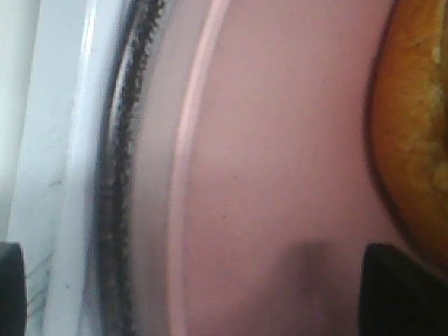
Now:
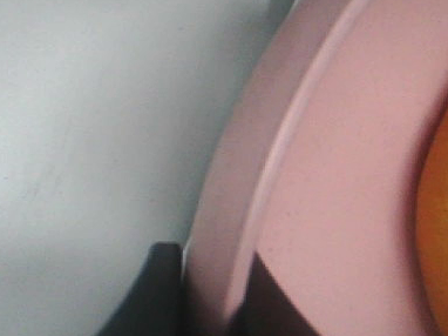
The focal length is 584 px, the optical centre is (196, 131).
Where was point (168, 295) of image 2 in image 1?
on the gripper
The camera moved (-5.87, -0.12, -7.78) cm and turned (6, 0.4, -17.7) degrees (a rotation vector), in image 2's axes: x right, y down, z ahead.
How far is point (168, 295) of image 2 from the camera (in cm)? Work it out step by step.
Match in image 1: it moves with the camera, so can't triangulate
Estimated depth ≈ 9.4 cm
